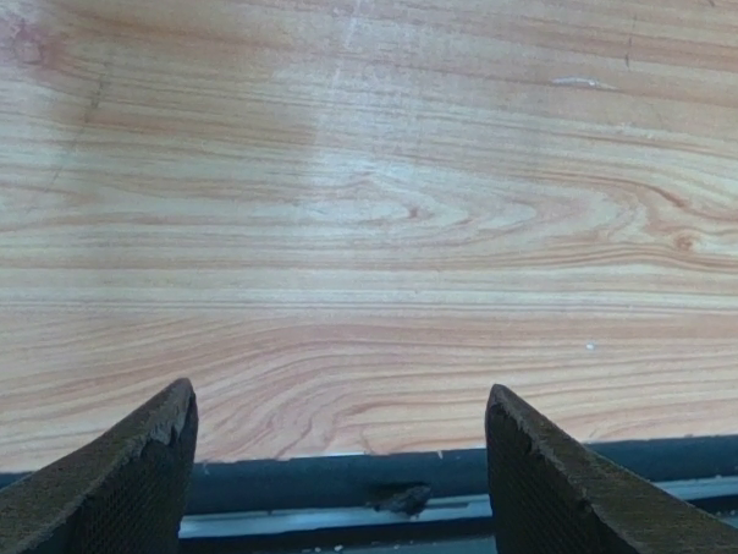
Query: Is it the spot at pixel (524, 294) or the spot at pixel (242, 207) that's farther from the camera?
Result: The spot at pixel (524, 294).
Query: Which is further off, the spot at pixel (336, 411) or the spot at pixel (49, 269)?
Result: The spot at pixel (336, 411).
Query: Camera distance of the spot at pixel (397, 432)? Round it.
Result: Around 24 cm.
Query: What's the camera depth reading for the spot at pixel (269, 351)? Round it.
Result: Around 22 cm.
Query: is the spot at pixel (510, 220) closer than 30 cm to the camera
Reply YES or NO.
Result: YES.
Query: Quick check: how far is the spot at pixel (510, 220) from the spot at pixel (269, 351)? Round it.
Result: Around 7 cm.
